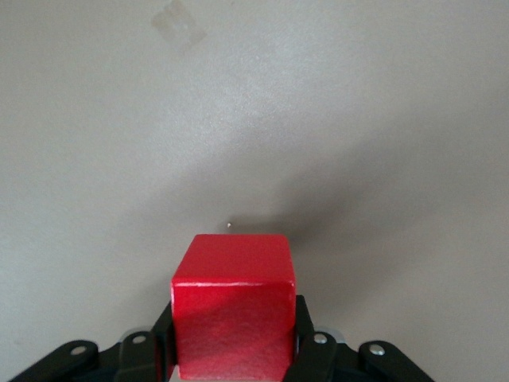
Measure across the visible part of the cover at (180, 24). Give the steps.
Real size ≈ 2.2 cm
Opposite edges: (165, 38), (192, 15)
Size in pixels = sqrt((192 - 165)^2 + (38 - 15)^2) = 35 px
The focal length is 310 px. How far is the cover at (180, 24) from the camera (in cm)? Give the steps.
Distance from the camera = focal length * real size / size in pixels = 310 * 2.2 / 35 = 19.5 cm
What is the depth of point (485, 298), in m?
0.224
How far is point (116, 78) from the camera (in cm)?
19.5
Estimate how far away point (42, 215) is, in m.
0.209
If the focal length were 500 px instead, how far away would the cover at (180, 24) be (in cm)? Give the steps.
Distance from the camera = focal length * real size / size in pixels = 500 * 2.2 / 35 = 31.4 cm
